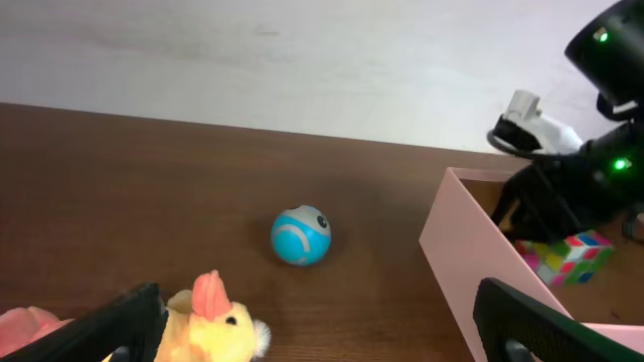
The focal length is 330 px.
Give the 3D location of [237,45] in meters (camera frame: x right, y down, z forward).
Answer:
(-0.142, -0.225, 0.538)

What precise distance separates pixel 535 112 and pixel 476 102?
34.3 cm

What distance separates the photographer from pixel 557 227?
273mm

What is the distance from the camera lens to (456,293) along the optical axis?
0.300 m

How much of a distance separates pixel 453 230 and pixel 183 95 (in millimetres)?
496

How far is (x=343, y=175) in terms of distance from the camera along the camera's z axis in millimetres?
503

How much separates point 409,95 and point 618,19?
39.0 cm

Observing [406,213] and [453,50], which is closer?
[406,213]

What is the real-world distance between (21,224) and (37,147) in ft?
0.608

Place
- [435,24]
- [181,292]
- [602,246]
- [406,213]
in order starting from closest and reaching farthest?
[181,292]
[602,246]
[406,213]
[435,24]

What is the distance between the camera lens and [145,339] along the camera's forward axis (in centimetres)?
8.5

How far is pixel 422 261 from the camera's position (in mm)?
360

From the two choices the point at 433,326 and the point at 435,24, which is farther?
the point at 435,24

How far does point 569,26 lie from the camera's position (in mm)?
562

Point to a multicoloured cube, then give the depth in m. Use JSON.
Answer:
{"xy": [576, 255], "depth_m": 0.337}

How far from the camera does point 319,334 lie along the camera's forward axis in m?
0.267

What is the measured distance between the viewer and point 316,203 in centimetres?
42.7

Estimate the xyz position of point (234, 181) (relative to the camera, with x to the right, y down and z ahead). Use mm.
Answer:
(-121, -1, 446)
